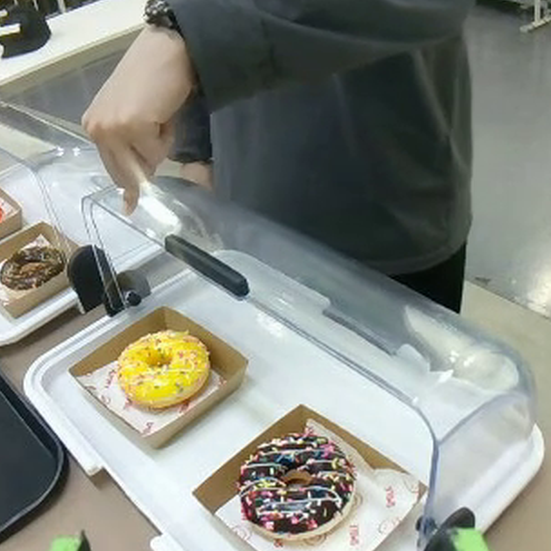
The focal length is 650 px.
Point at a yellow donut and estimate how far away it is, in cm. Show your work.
Position in the image: (162, 368)
Endpoints: (118, 370), (209, 370)
Span in the image = 209 - 118 = 91 px
True span ≈ 8.9 cm
Depth = focal length * true span / span in the image = 650 * 8.9 / 91 = 63.6 cm
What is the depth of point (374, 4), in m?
0.437
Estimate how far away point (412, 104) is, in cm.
62.6
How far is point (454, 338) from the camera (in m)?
0.407
